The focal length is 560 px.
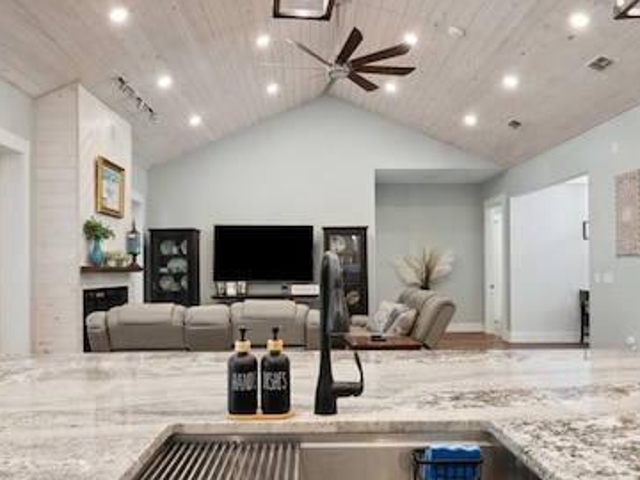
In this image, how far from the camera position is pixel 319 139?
8.41m

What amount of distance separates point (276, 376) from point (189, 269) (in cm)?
694

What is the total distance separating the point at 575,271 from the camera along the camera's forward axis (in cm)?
834

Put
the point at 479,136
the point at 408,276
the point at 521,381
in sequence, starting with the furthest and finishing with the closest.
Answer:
the point at 408,276, the point at 479,136, the point at 521,381

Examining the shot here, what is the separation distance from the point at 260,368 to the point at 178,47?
450cm

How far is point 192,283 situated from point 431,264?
377 centimetres

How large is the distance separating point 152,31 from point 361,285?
4502 millimetres

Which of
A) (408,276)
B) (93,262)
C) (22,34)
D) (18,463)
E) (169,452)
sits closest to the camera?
(18,463)

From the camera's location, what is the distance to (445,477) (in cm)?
110

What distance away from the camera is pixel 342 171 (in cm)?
837

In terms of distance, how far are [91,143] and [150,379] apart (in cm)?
428

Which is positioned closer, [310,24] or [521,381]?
[521,381]

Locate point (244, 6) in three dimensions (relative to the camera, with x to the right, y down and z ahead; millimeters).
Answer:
(-631, -1934, 4690)

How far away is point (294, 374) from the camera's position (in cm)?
158

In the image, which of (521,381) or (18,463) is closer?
(18,463)

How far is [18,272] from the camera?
458cm

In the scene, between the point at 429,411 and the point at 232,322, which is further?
the point at 232,322

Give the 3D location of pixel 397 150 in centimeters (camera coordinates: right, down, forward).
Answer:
(115, -132, 837)

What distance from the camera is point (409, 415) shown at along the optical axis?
1.17 m

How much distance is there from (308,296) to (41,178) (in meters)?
4.10

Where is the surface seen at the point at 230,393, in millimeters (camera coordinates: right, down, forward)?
(-188, 323, 1146)

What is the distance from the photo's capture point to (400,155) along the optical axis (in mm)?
8365

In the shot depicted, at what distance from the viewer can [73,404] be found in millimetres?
1246
